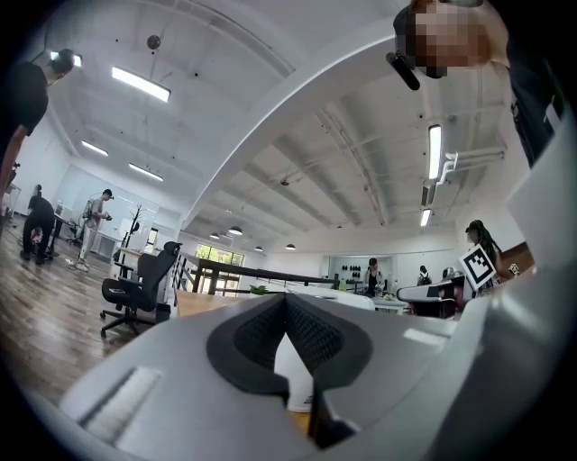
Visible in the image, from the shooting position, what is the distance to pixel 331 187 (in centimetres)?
416.3

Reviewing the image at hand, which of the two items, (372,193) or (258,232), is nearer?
(372,193)

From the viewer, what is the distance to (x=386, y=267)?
5.31 m

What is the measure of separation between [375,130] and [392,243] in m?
5.06

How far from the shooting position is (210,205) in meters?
6.00

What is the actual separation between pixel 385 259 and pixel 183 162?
29.430 feet

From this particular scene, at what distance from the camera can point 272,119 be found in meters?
0.91

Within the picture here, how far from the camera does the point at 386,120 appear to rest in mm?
1707

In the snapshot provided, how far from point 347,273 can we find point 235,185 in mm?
6568

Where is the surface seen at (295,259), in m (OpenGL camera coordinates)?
(0.422, -1.705, -7.470)

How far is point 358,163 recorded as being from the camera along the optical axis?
257.7cm

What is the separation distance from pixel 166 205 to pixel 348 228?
8352 millimetres

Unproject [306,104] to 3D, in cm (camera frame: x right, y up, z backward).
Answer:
(13.3, 90.3, -77.4)

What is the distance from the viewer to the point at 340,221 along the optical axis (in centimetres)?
683.4

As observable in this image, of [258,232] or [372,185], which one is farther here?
[258,232]

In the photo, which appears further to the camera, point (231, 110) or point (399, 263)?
point (399, 263)

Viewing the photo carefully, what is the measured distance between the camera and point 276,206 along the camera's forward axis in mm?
6171

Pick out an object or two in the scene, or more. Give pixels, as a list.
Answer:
- kettle (294, 378)
